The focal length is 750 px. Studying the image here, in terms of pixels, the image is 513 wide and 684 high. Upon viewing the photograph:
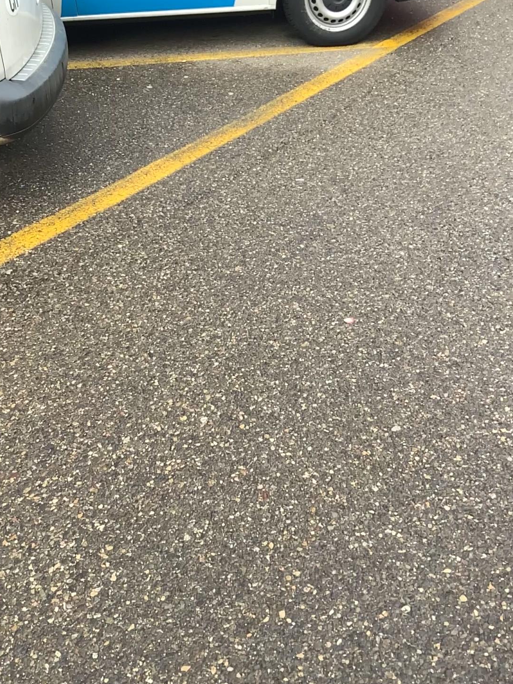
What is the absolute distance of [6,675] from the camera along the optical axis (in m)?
1.53

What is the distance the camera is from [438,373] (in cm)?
225

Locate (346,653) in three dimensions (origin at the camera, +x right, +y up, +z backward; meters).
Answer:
(0.18, -0.62, -1.55)

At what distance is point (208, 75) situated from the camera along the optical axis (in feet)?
14.6

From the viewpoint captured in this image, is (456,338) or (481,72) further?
(481,72)

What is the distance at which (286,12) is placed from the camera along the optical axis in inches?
188

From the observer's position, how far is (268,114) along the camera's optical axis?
3.96 meters

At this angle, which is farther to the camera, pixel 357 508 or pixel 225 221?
pixel 225 221

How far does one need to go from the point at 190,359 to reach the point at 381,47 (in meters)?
3.40

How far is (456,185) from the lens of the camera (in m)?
3.27

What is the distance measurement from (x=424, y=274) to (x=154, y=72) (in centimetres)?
260

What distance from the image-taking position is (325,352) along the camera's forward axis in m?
2.35

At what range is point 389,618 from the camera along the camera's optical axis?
63.6 inches

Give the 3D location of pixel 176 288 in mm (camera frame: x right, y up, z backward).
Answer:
(-282, 188, -2639)

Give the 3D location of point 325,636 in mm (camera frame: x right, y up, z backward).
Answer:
(140, -600, -1584)

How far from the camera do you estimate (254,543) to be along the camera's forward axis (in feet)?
5.81

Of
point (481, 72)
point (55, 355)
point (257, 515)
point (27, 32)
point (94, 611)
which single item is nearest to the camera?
point (94, 611)

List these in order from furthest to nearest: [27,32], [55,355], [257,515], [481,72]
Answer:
[481,72] > [27,32] > [55,355] > [257,515]

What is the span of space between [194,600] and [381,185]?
2153mm

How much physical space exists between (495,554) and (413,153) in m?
2.28

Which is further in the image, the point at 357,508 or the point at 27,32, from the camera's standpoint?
the point at 27,32

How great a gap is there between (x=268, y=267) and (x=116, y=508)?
1184mm

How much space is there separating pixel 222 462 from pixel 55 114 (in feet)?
8.75
